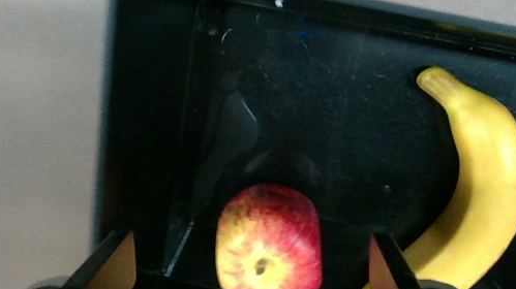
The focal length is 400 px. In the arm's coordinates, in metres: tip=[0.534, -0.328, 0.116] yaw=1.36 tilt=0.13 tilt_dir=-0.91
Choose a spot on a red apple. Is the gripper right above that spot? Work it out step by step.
Red apple: at (266, 247)
Where the gripper would land: (277, 159)
Gap right in the picture ≈ -0.002 m
Gap up in the picture ≈ -0.031 m
Picture right, in the arm's axes = (cos(yaw), sin(yaw)) = (cos(1.36), sin(1.36)) = (0.209, 0.978)
Picture up, in the arm's axes = (-sin(yaw), cos(yaw)) = (-0.978, 0.209)
Move = gap right × picture right + gap up × picture up = -0.002 × (0.209, 0.978) + (-0.031) × (-0.978, 0.209) = (0.030, -0.008) m
Target = tip + move = (0.534, -0.328) + (0.030, -0.008) = (0.564, -0.336) m
Length of the move = √(0.030² + (-0.008)²) = 0.031 m
Lined up (within 0.02 m)? 0.031 ≥ 0.02, so no
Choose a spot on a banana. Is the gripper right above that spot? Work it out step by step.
Banana: at (481, 192)
Where the gripper would land: (277, 159)
Gap right in the picture ≈ 0.123 m
Gap up in the picture ≈ -0.005 m
Picture right, in the arm's axes = (cos(yaw), sin(yaw)) = (cos(1.36), sin(1.36)) = (0.209, 0.978)
Picture up, in the arm's axes = (-sin(yaw), cos(yaw)) = (-0.978, 0.209)
Move = gap right × picture right + gap up × picture up = 0.123 × (0.209, 0.978) + (-0.005) × (-0.978, 0.209) = (0.031, 0.119) m
Target = tip + move = (0.534, -0.328) + (0.031, 0.119) = (0.565, -0.209) m
Length of the move = √(0.031² + 0.119²) = 0.123 m
Lined up (within 0.02 m)? 0.123 ≥ 0.02, so no
